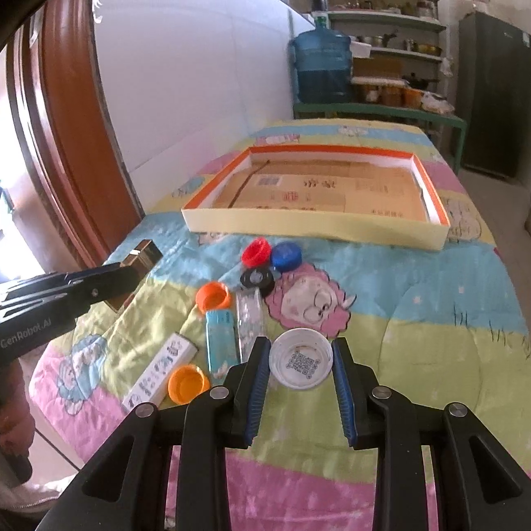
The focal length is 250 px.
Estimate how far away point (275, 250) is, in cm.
23.6
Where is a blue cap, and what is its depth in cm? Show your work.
Pixel: (286, 254)
Edge pixels: (270, 257), (301, 257)
Span in pixels = 301 - 270 = 31 px
Actual span: about 2.8 cm
Depth = focal length * actual span / span in pixels = 250 * 2.8 / 31 = 22.6 cm
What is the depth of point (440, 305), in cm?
19.4
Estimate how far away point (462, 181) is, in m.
1.496
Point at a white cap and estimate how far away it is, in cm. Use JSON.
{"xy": [301, 354], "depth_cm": 12.2}
